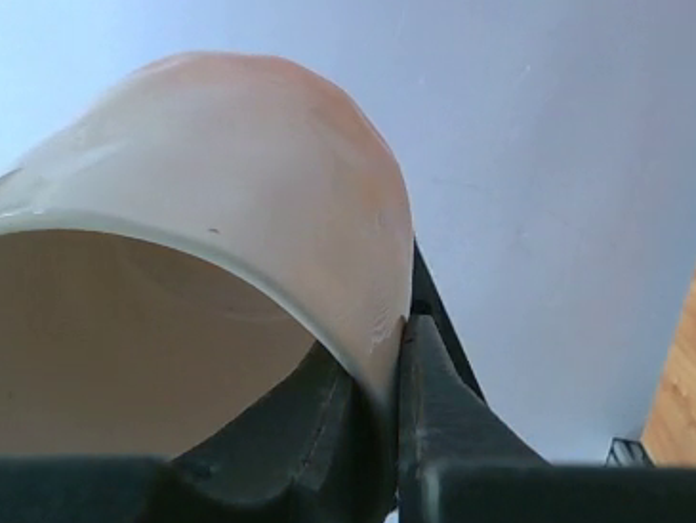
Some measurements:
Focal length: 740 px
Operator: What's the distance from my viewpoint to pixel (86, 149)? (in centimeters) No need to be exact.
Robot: About 11 cm.
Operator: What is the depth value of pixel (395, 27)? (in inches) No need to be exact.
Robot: About 30 in.
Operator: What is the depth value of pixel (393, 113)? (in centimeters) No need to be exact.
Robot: About 78 cm.
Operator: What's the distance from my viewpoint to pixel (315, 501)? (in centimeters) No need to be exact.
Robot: About 6 cm.
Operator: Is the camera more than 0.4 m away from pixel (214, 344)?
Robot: Nope.
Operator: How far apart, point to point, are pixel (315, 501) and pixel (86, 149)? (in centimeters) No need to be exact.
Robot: About 7 cm.
